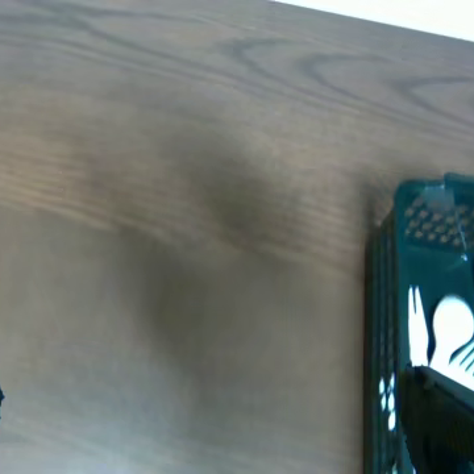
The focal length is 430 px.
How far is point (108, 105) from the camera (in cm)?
44.5
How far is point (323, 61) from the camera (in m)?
0.492
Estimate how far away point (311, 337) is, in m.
0.362
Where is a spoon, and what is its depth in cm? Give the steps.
Pixel: (452, 315)
Opposite edges: (435, 332), (473, 334)
Apparent size = √((473 − 435)² + (334 − 332)²) = 38 px
Physical size ≈ 3.4 cm
Distance = focal length × physical size ÷ apparent size = 430 × 3.4 ÷ 38 = 38.5 cm
